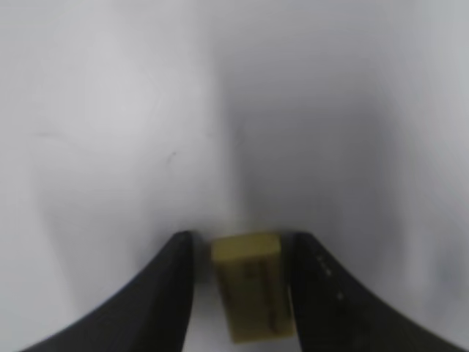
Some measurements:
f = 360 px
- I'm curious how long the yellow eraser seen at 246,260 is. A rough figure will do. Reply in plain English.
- Best guess, 0.03 m.
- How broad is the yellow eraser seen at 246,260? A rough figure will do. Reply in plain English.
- I'd estimate 0.02 m.
